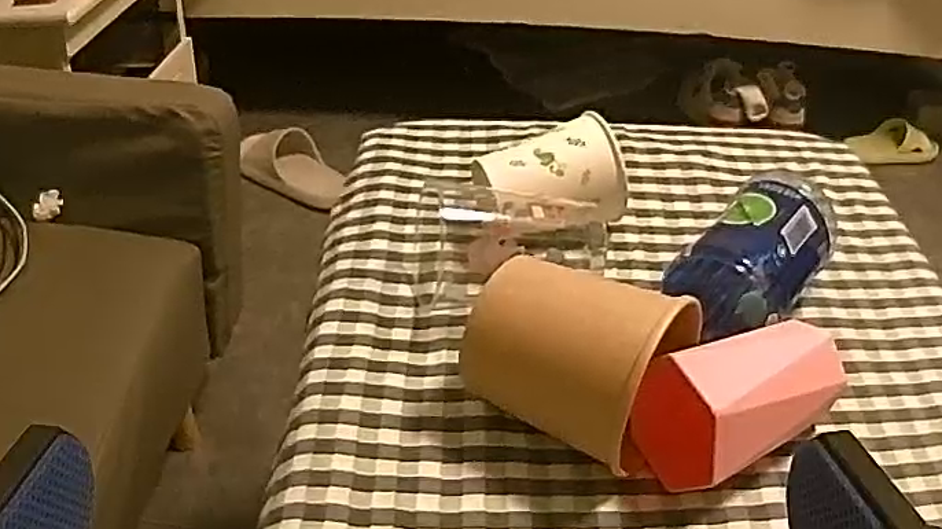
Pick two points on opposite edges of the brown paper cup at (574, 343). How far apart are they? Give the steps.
Actual size ≈ 7.1 cm
Edge pixels: (534, 425), (606, 279)
Size in the image = sqrt((606 - 534)^2 + (425 - 279)^2) = 163 px
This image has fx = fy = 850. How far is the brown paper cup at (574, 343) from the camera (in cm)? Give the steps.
Depth = focal length * actual size / size in the image = 850 * 7.1 / 163 = 37.0 cm
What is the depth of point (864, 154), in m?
1.595
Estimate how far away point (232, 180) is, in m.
0.906
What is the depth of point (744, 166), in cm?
60.3
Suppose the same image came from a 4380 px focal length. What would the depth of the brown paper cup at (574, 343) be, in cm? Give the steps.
Depth = focal length * actual size / size in the image = 4380 * 7.1 / 163 = 190.8 cm
